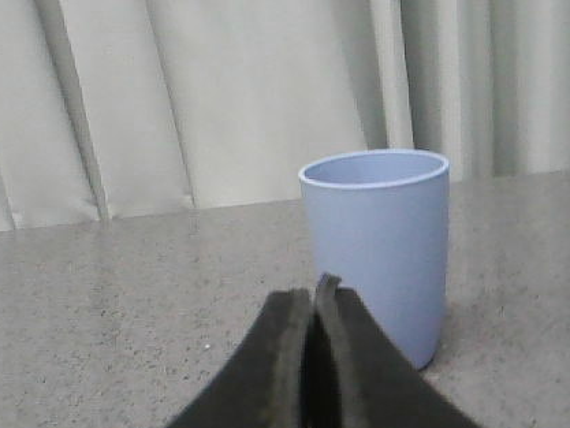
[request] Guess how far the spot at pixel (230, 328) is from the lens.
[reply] 42.5 cm
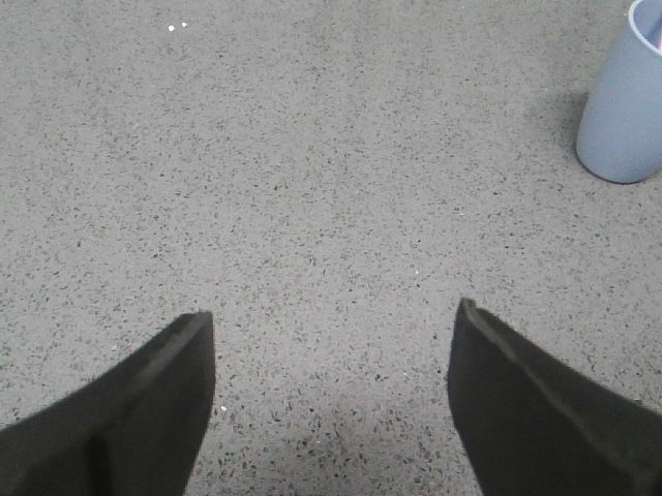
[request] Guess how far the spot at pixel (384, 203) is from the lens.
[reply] 34.1 cm
